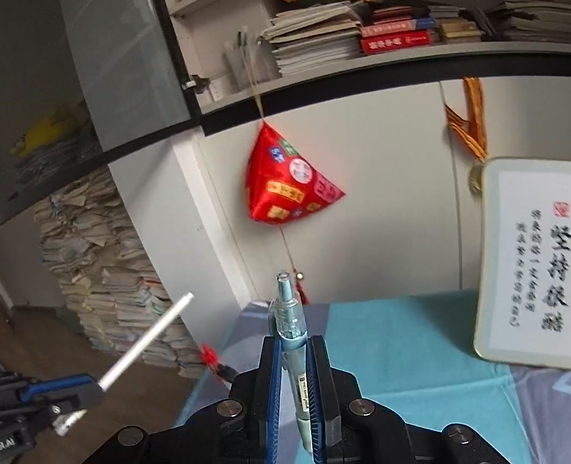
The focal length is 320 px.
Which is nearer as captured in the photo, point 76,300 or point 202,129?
point 202,129

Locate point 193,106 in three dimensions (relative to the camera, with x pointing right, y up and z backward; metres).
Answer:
(-0.205, 0.283, -0.668)

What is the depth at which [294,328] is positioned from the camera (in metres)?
0.125

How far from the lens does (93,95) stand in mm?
455

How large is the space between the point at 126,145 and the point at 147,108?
0.363 ft

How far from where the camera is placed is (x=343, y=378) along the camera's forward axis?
9.0 cm

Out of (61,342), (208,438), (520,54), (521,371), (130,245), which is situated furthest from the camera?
(61,342)

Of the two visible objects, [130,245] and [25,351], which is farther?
[25,351]

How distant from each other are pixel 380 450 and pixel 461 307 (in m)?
0.433

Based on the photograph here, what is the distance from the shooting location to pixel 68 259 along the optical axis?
116.7 centimetres

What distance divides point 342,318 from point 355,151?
1.050 ft

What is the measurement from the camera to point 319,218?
69.4cm

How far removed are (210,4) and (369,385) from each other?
82.5 cm

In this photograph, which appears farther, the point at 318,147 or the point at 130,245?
the point at 130,245

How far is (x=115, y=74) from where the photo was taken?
1.636 ft

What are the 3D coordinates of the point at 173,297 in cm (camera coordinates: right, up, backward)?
(-32.4, -18.4, -88.1)

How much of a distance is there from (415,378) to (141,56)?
2.437 feet

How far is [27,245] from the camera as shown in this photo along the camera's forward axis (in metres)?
2.015

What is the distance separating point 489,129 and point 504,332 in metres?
0.387

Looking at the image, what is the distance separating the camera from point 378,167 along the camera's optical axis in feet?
1.983

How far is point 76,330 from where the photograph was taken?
1.656 meters

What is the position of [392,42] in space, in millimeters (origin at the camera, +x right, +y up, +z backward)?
(195, 357, -504)

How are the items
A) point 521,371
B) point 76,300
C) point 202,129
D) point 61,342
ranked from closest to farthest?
point 521,371 → point 202,129 → point 76,300 → point 61,342
